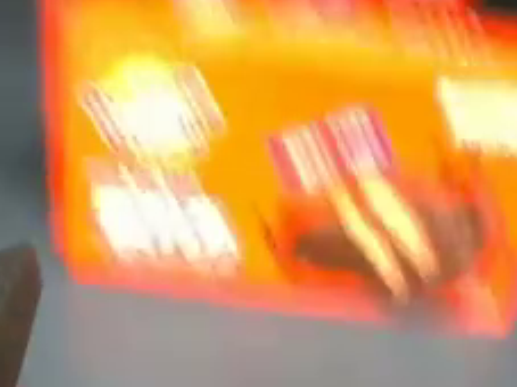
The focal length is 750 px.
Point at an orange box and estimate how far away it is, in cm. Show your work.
Location: (315, 160)
Edges: (289, 310), (328, 13)
Apparent size = sqrt((328 - 289)**2 + (310 - 13)**2) = 300 px
Actual size ~ 10.9 cm
Depth = focal length * actual size / apparent size = 750 * 10.9 / 300 = 27.2 cm
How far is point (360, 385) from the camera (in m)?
0.26
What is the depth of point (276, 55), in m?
0.23
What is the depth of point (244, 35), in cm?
23.2
